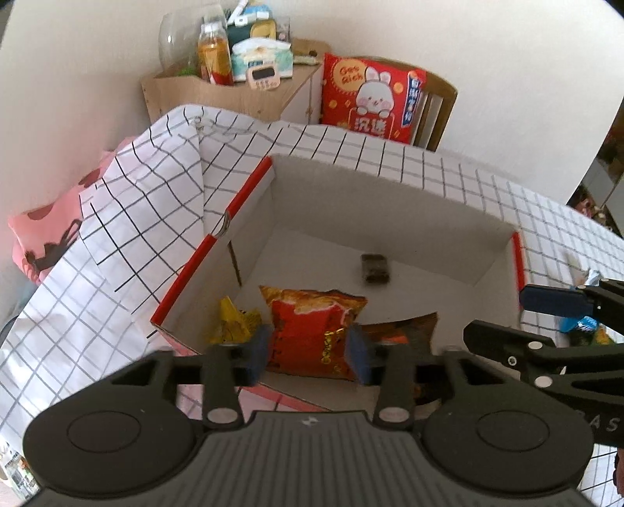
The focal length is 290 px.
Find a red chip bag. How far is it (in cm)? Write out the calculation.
Location: (311, 321)
Edge pixels: (307, 375), (313, 290)
Apparent size = √((313 - 307)² + (375 - 290)²) = 85 px
True size ≈ 7.3 cm
Distance from the camera = focal length · true size / apparent size = 290 · 7.3 / 85 = 24.9 cm
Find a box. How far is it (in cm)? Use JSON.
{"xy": [302, 220], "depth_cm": 34.2}
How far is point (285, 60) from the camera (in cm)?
58.9
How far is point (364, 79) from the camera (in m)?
0.795
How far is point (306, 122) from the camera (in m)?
0.788
